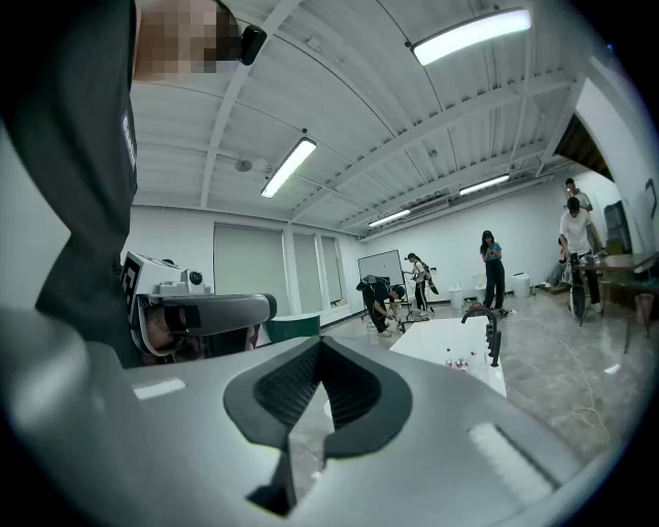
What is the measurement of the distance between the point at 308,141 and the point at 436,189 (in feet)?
11.203

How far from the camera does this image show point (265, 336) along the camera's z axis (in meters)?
3.220

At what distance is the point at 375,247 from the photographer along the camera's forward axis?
20.579 ft

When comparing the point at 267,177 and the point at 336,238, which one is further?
the point at 336,238

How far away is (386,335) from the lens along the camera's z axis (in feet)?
10.417

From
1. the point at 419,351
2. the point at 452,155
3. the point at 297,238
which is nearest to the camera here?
the point at 419,351

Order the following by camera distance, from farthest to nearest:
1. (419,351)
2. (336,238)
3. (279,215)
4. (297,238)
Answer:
(336,238), (297,238), (279,215), (419,351)

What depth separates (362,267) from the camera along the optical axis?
4.754 m

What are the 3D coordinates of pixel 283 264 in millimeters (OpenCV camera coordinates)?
(-1153, 145, 4254)

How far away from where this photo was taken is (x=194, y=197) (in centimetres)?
255.1

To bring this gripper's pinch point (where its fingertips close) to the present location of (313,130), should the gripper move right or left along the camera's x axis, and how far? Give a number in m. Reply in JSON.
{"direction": "left", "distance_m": 0.147}

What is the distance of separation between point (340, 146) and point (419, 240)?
440.6 cm

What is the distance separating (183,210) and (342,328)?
5.078 meters

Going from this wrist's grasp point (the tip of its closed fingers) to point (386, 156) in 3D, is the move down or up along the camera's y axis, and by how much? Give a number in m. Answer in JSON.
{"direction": "up", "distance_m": 1.738}

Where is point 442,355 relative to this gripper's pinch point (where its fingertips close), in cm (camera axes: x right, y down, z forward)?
(132.3, 103.1, 120.0)

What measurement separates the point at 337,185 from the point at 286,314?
3440 millimetres

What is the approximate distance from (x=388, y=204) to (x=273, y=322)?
433.5 centimetres

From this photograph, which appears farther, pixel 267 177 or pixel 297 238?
pixel 297 238

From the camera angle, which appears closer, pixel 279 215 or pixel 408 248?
pixel 279 215

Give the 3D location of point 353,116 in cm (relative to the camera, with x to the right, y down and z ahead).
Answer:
(39.5, -192.4, 162.6)

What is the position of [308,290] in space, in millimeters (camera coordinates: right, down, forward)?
(-490, 966, 4578)

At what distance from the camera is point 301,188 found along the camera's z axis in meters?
3.184

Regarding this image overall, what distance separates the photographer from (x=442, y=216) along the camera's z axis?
4449mm

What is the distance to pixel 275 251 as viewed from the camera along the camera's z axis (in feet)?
13.630

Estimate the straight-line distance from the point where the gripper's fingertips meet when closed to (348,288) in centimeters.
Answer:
566.6

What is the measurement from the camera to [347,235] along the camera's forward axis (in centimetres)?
610.9

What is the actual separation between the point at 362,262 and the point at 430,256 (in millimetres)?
2488
